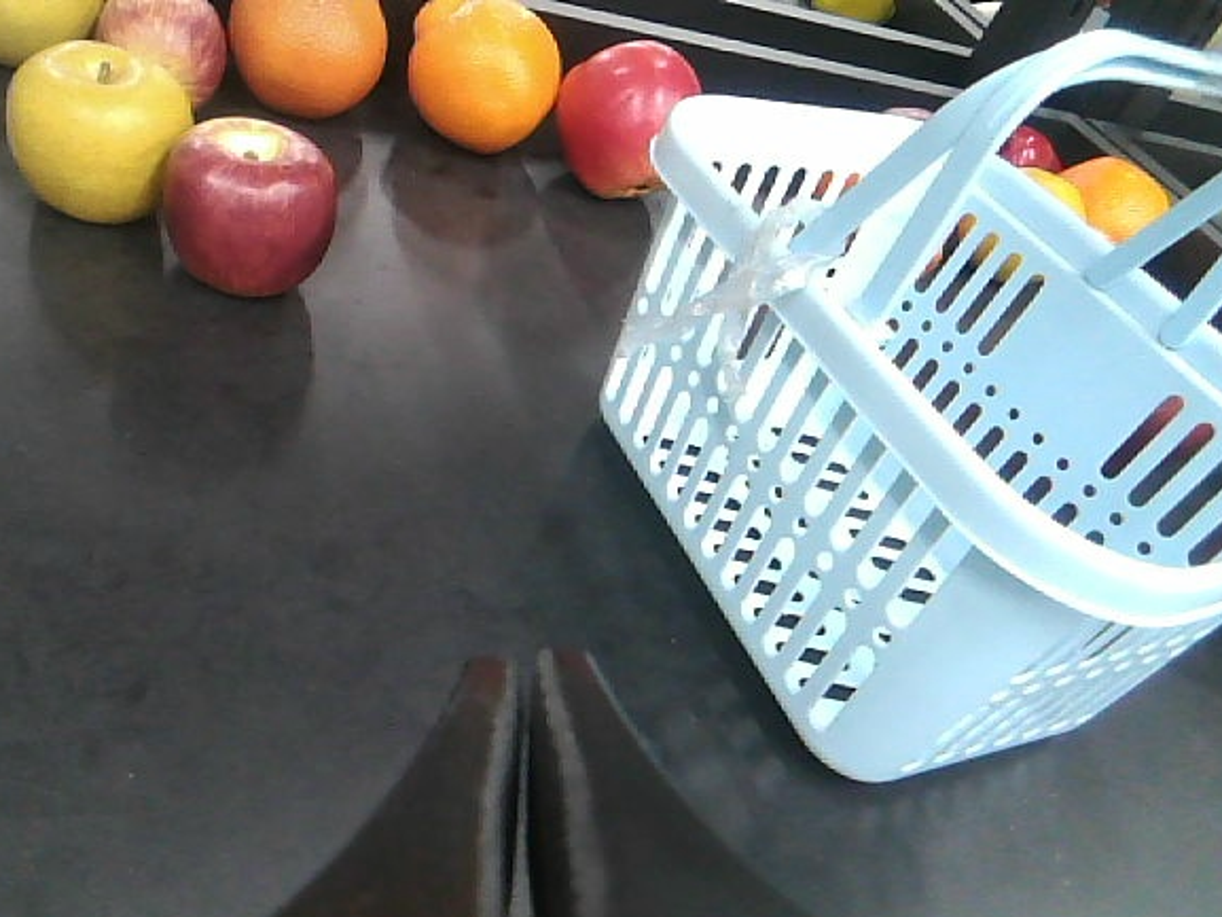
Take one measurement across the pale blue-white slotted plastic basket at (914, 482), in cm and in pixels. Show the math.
Real span ~ 23.1 cm
Endpoints: (914, 121), (914, 774)
Apparent span = 774 - 121 = 653 px
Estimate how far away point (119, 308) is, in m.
0.48
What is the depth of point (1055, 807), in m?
0.43
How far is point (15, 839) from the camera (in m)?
0.30
